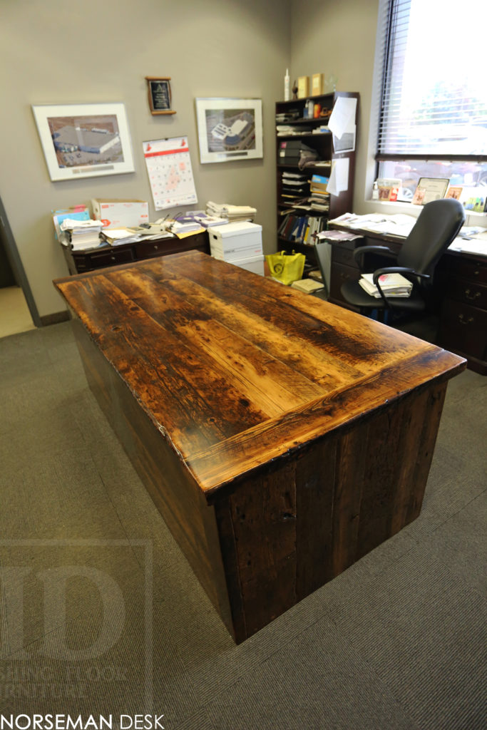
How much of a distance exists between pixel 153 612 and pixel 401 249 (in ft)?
8.39

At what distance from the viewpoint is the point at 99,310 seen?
190 cm

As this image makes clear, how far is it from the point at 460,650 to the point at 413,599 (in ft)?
0.61

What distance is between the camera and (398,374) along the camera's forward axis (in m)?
1.24

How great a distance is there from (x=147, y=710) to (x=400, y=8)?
4.54m

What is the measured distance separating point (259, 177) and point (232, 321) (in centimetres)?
331

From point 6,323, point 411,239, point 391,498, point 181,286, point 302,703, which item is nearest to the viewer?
point 302,703

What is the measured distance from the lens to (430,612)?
137 centimetres

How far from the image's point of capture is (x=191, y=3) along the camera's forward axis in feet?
11.3

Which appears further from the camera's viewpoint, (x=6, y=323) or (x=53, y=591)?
(x=6, y=323)

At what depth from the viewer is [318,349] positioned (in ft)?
4.61

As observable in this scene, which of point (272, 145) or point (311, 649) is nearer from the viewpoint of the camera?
point (311, 649)

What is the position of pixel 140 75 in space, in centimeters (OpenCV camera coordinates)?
(-88, -249, 343)

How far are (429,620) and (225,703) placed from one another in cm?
72

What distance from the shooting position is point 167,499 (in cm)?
155

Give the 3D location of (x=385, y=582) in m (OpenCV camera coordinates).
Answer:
(0.52, 0.80, 1.47)

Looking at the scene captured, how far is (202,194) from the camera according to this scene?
13.5ft

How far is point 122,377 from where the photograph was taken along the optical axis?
1350 millimetres

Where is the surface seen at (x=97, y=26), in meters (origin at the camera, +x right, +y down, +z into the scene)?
(-1.16, -2.68, 3.17)

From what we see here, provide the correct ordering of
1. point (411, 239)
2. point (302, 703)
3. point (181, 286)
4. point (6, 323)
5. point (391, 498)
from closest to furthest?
point (302, 703) → point (391, 498) → point (181, 286) → point (411, 239) → point (6, 323)

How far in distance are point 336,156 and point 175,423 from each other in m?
3.33

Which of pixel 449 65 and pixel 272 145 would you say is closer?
pixel 449 65

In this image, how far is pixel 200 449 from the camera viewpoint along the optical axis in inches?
39.9
